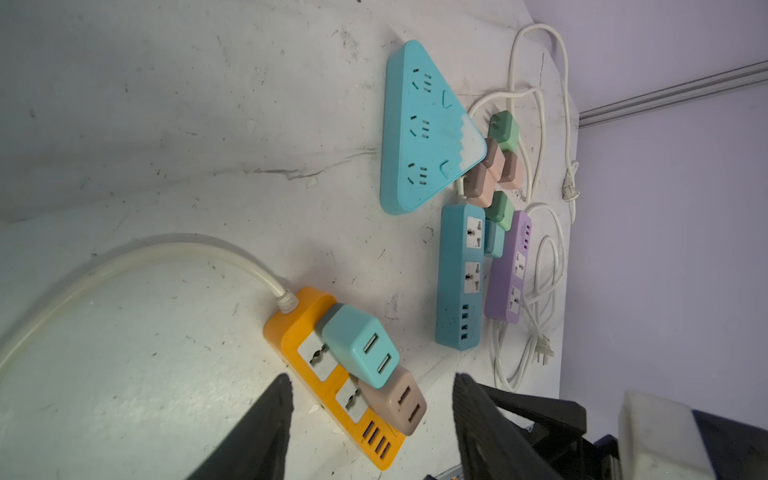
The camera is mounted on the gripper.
1. If I slice the image with a vertical cut through the gripper, which piece, right or left, would not contain the orange socket strip?
Right.
2. Would pushing the orange socket strip toward the gripper mean moving it leftward in the camera's view?
No.
